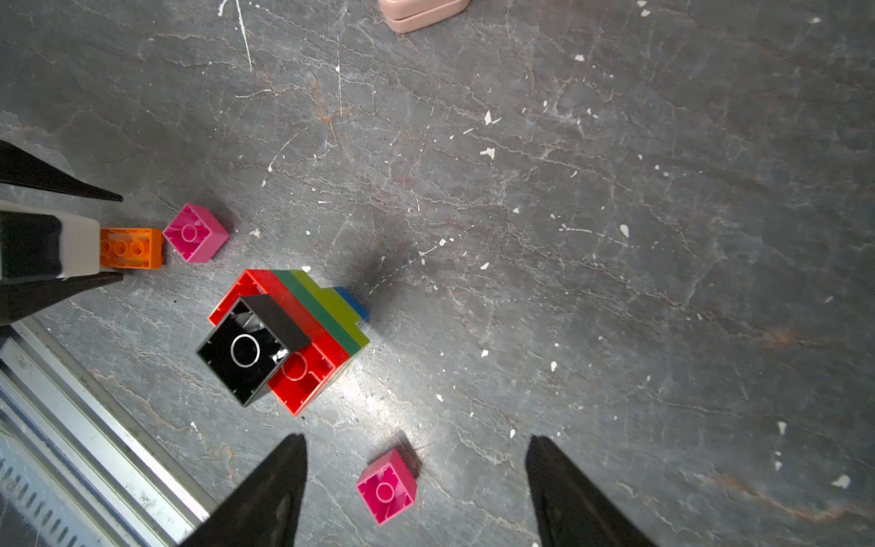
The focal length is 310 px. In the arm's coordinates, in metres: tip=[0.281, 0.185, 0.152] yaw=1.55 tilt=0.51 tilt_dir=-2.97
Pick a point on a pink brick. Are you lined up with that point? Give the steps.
Pink brick: pixel (387, 485)
Where the gripper would land: (442, 353)
Offset right in the picture ≈ -0.039 m
Offset up in the picture ≈ -0.089 m
Picture right, in the arm's axes = (cos(yaw), sin(yaw)) = (cos(1.55), sin(1.55)) = (0.021, 1.000)
Picture up, in the arm's axes = (-sin(yaw), cos(yaw)) = (-1.000, 0.021)
Move = offset right × picture right + offset up × picture up = -0.039 × (0.021, 1.000) + (-0.089) × (-1.000, 0.021) = (0.088, -0.041) m
New position = tip + move = (0.281, 0.185) + (0.088, -0.041) = (0.369, 0.144) m
Length of the move = √(0.088² + (-0.041)²) = 0.097 m
Lined up (within 0.02 m)? 0.097 ≥ 0.02, so no
